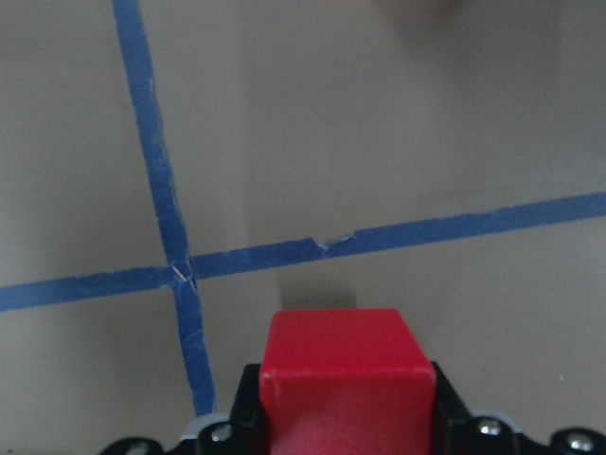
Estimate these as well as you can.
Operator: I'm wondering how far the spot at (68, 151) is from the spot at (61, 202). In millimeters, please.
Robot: 20 mm.
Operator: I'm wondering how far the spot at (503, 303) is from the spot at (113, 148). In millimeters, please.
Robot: 172 mm.
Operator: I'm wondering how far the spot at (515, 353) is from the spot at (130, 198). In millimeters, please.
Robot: 175 mm.
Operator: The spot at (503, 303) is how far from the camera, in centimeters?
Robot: 18.7 cm.
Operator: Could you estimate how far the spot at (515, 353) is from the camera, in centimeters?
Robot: 19.1 cm.
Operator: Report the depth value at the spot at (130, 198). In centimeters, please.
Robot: 17.3 cm.
